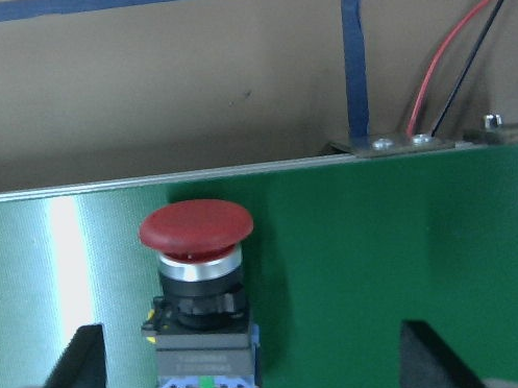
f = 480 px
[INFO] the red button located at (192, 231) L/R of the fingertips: left
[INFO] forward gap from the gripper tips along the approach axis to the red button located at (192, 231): 0.7 centimeters
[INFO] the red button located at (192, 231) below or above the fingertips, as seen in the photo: above
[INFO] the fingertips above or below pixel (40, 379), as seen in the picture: above
